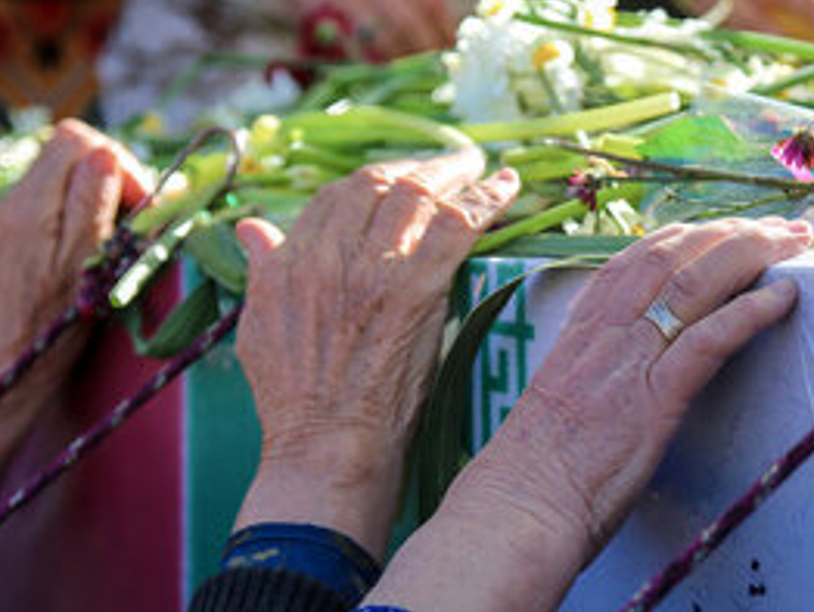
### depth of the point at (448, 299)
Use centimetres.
117.3cm.

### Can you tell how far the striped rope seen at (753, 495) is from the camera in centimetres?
94.1cm.

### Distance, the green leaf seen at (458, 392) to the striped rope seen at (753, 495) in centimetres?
23.7cm.

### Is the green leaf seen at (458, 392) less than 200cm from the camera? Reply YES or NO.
YES.

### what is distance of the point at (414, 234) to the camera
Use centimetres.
116.6cm.

